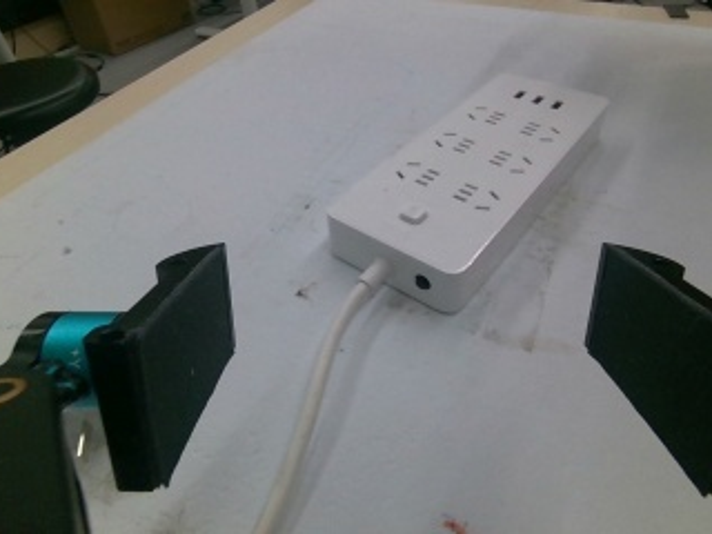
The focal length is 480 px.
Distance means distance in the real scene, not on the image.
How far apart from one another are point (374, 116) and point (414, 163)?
0.121 m

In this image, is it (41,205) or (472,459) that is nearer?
(472,459)

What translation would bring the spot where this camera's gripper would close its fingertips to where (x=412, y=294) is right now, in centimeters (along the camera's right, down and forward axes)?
(1.7, 0.7, 13.8)

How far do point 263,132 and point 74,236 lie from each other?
158 mm

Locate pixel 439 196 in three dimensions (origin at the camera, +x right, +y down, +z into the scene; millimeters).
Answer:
(46, -39, 268)

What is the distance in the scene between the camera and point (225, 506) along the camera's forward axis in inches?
7.33

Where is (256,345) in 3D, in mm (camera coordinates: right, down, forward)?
(-49, 39, 239)

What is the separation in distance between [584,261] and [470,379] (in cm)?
10.5

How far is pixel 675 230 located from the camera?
0.923ft

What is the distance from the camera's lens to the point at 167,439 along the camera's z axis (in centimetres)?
7.8

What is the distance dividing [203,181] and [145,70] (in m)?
2.345

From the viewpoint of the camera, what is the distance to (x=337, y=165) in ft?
1.142

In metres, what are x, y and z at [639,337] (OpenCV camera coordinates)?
(0.053, 0.013, 0.089)

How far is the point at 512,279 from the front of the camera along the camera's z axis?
26.0 cm

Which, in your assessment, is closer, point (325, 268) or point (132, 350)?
point (132, 350)

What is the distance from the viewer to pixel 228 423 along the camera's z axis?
21.1 centimetres

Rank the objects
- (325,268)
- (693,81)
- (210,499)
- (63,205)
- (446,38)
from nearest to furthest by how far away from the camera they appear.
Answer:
(210,499) < (325,268) < (63,205) < (693,81) < (446,38)

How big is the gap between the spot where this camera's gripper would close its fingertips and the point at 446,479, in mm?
109

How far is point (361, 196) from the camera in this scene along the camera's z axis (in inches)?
10.68

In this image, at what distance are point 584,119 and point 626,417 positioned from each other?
0.675ft

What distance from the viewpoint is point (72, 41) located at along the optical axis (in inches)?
100.07

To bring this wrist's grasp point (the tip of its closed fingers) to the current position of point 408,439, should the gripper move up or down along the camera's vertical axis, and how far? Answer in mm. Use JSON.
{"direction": "down", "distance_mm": 64}

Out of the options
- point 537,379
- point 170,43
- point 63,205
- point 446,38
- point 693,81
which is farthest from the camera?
point 170,43

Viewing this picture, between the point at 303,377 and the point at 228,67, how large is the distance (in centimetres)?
37.5

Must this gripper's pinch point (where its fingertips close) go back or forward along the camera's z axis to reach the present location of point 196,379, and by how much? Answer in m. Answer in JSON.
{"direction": "back", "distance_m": 0.024}

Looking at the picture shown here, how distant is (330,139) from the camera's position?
37.5 cm

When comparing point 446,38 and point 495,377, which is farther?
point 446,38
